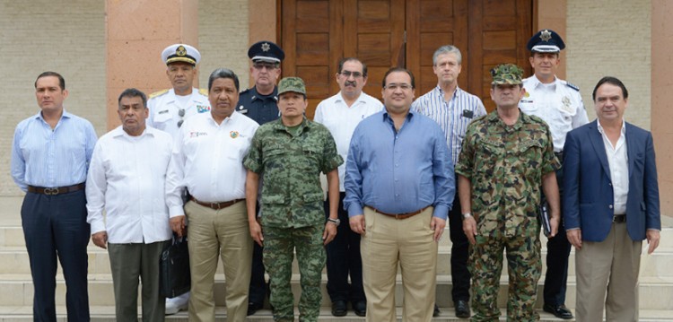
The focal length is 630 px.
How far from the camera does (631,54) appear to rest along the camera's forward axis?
29.3 ft

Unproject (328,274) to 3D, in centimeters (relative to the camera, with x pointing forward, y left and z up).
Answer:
(520, 6, -93)

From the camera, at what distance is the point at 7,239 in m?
6.37

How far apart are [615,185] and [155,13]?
14.7 feet

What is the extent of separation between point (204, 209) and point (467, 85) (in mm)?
5420

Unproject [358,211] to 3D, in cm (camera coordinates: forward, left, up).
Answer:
(448, -16, -36)

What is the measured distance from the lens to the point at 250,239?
4.64 m

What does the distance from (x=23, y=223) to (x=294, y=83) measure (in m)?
2.27

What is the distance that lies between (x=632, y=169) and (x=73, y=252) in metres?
4.03

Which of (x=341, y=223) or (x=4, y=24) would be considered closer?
(x=341, y=223)

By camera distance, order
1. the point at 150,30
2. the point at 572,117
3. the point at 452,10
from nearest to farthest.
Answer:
the point at 572,117 → the point at 150,30 → the point at 452,10

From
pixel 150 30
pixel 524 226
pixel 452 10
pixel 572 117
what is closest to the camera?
pixel 524 226

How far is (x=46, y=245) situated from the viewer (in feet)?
15.3

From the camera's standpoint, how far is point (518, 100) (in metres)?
4.32

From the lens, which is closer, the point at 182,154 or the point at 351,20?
the point at 182,154

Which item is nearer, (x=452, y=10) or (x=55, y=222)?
(x=55, y=222)

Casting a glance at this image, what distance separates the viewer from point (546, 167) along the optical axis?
14.2 feet

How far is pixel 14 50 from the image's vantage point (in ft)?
31.8

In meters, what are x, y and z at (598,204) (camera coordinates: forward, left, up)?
(4.30, -1.78, -0.30)

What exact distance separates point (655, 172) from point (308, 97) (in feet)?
17.7

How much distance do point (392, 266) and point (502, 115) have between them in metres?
1.31

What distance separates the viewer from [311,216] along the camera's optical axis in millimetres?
4395

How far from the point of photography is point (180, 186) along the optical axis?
4.58 meters
